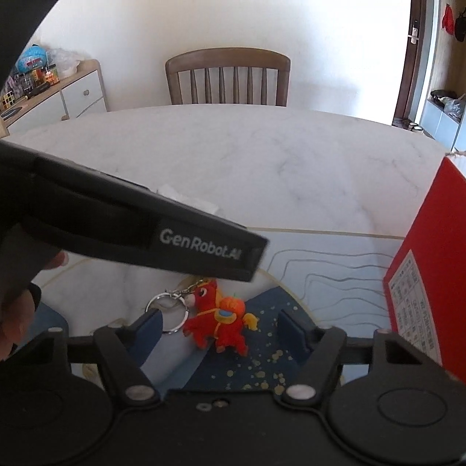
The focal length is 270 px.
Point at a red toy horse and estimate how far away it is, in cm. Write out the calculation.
Pixel: (222, 318)
Opposite edges: (200, 347), (237, 298)
Apparent span = sqrt((237 - 200)^2 + (347 - 298)^2) = 61 px
Physical span ≈ 3.6 cm
Distance from the camera = focal length * physical span / apparent span = 270 * 3.6 / 61 = 15.9 cm
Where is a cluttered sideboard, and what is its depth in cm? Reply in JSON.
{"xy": [36, 97], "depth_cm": 63.3}
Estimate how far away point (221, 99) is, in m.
0.942
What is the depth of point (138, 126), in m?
0.372
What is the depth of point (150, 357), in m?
0.152
